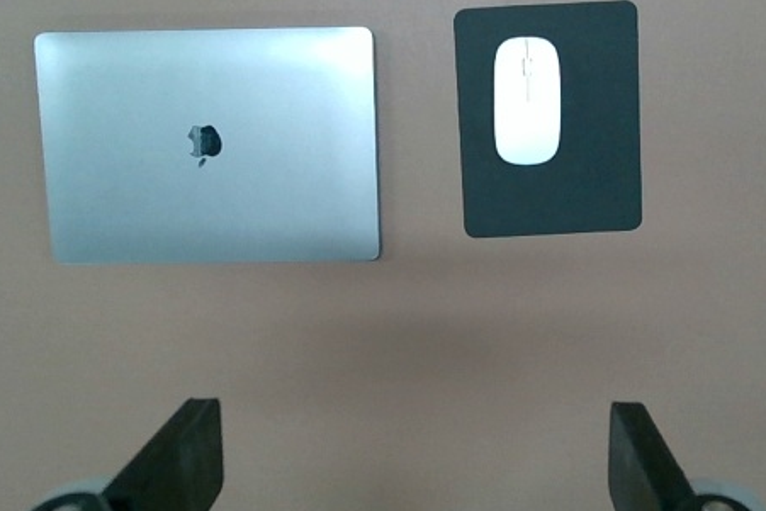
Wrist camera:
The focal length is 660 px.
Were the wrist camera rolled upside down about its lens axis, would the laptop show up to the right or left of the white mouse?
right

Rotate this picture by 180°. Which side is the white mouse on relative to the laptop, left or right?
left

If the arm's fingers were set just wide enough for the white mouse, would they be too narrow for the laptop?
yes

In the sentence 'the white mouse is ___ than the laptop', which word makes the sentence true, smaller or bigger?
smaller

